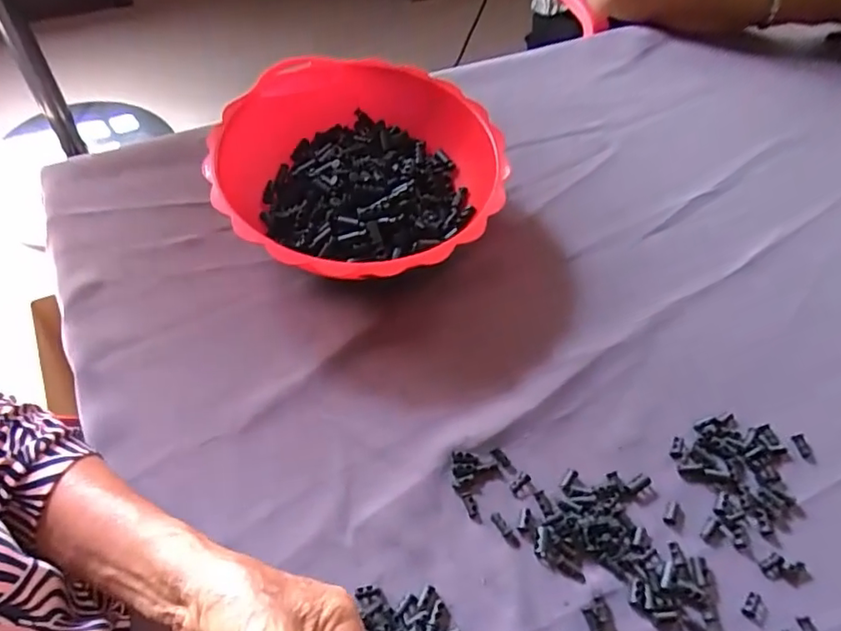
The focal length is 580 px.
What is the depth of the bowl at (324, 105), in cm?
49.9
